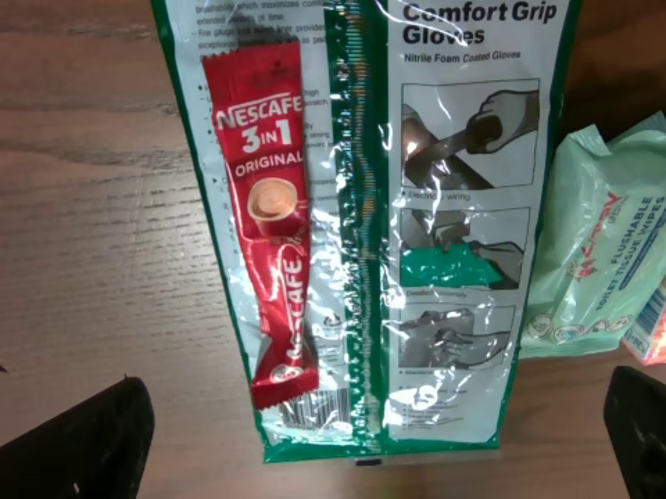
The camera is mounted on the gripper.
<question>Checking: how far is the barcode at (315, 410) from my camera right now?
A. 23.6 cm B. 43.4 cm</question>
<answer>A. 23.6 cm</answer>
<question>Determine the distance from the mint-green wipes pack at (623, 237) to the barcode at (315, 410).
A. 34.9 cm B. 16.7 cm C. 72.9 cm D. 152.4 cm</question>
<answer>B. 16.7 cm</answer>
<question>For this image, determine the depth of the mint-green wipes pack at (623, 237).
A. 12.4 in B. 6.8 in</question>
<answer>B. 6.8 in</answer>
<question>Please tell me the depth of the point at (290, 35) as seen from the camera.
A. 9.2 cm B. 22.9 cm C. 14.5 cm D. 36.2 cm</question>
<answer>C. 14.5 cm</answer>
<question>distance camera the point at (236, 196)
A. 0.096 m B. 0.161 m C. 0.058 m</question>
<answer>B. 0.161 m</answer>
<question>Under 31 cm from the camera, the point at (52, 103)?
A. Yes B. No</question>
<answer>A. Yes</answer>
